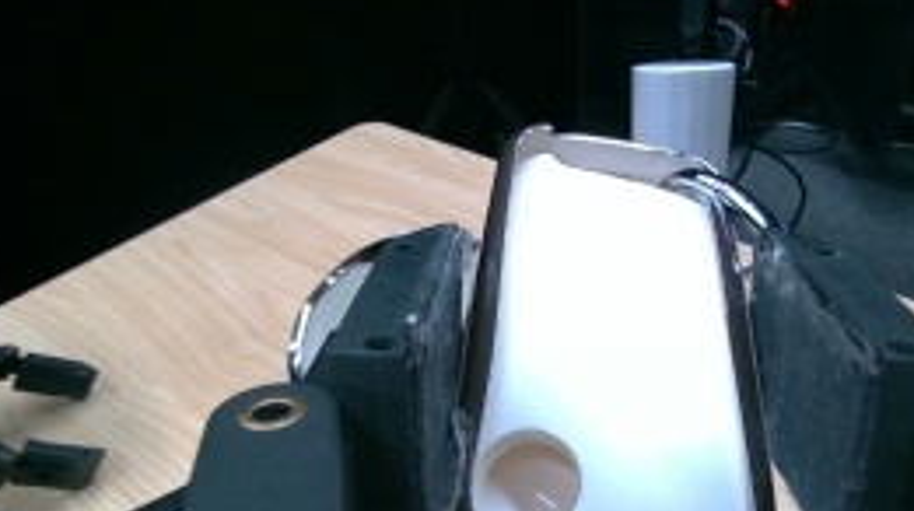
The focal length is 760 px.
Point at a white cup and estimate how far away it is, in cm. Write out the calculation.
Location: (684, 89)
Edge pixels: (632, 117), (730, 117)
Span in the image = 730 - 632 = 98 px
True span ≈ 2.0 cm
Distance = focal length × true span / span in the image = 760 × 2.0 / 98 = 15.5 cm
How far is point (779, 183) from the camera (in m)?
1.847
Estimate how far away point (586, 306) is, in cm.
9.1
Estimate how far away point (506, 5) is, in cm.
159.4
